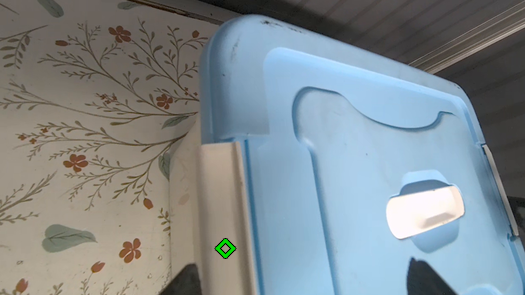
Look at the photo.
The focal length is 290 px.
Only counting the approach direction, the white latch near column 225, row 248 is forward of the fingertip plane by 2.0 centimeters.
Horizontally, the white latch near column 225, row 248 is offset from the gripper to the left.
